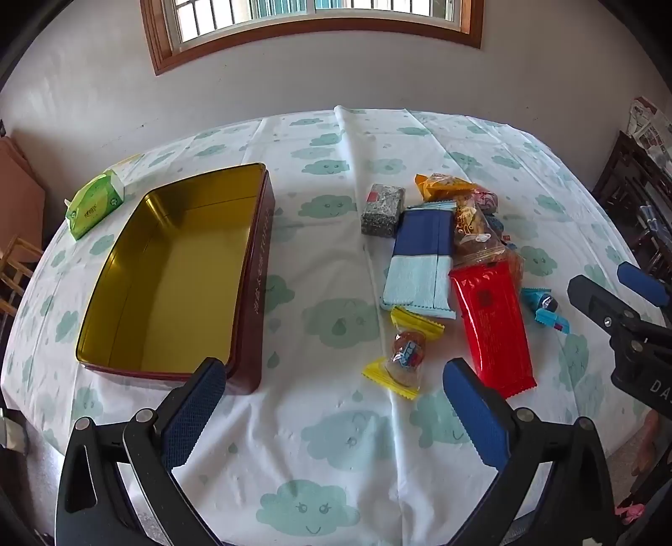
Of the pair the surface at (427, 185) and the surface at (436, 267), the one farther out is the surface at (427, 185).
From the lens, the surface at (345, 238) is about 256 mm away.
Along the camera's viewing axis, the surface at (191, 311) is 215 mm out.
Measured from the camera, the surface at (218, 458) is 144 mm away.
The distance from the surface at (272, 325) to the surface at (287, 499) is 136 mm.
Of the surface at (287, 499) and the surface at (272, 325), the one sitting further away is the surface at (272, 325).
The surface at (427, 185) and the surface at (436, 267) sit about 105 mm from each other.
